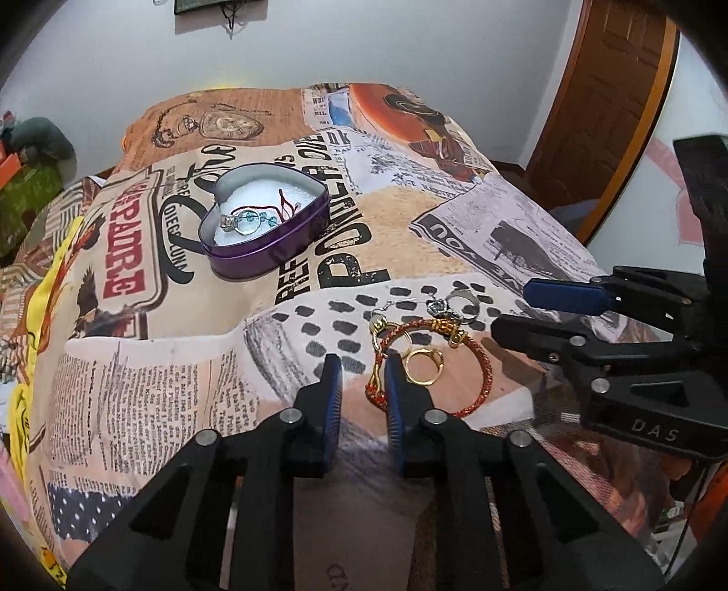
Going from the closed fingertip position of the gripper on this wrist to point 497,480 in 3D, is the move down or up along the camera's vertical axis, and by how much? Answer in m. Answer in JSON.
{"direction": "down", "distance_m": 0.018}

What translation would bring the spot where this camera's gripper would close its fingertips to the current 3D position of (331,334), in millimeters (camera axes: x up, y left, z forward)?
(14, 16, 7)

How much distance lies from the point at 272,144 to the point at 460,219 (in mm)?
316

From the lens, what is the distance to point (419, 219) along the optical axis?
21.5 cm

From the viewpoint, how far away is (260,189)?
8.37 inches

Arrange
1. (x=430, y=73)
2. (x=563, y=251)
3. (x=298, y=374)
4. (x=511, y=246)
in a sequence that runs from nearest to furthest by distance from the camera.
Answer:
(x=298, y=374)
(x=511, y=246)
(x=563, y=251)
(x=430, y=73)

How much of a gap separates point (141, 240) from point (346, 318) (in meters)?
0.204

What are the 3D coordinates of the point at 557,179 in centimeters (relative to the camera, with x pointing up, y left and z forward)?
(81.4, -138.5, 153.8)

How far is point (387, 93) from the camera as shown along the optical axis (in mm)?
596

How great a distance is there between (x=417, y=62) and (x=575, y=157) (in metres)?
1.210

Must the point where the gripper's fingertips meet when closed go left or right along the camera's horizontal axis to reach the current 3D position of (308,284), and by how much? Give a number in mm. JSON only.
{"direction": "left", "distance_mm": 32}

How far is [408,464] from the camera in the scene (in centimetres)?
6.3

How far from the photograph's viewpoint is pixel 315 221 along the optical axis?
0.666 ft

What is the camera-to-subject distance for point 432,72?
1144 millimetres

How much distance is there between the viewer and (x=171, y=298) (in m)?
0.169

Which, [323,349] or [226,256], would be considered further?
[226,256]

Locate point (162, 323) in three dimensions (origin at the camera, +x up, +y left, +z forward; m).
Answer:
(-0.021, 0.138, 0.154)

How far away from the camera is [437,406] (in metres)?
0.114

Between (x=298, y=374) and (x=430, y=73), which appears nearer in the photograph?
(x=298, y=374)

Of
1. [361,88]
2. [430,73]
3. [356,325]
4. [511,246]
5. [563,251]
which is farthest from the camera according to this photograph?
[430,73]

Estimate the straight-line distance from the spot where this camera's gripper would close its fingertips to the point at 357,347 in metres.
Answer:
0.010

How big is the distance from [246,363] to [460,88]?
1794 mm

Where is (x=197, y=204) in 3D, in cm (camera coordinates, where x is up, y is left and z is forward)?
(8.4, 15.9, 22.2)

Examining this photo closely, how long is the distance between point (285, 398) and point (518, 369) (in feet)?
0.386

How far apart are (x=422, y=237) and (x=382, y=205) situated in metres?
0.045

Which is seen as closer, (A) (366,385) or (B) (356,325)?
(A) (366,385)

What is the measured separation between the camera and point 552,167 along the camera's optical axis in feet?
5.057
